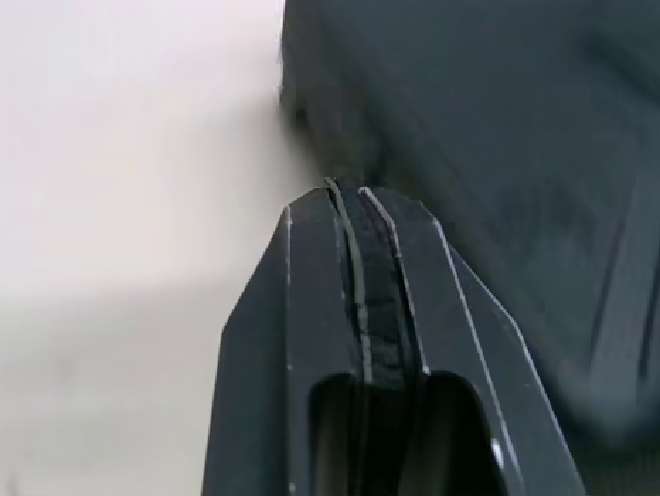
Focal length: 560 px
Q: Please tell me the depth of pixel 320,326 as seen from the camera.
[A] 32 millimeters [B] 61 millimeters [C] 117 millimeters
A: B
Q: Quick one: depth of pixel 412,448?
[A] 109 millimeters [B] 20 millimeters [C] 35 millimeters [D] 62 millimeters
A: D
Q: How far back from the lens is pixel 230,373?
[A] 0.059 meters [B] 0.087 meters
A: A
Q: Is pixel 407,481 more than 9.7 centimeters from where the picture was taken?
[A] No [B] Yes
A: A
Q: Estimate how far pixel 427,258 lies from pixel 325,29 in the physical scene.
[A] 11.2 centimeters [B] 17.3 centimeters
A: B
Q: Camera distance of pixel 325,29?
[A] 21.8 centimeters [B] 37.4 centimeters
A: A
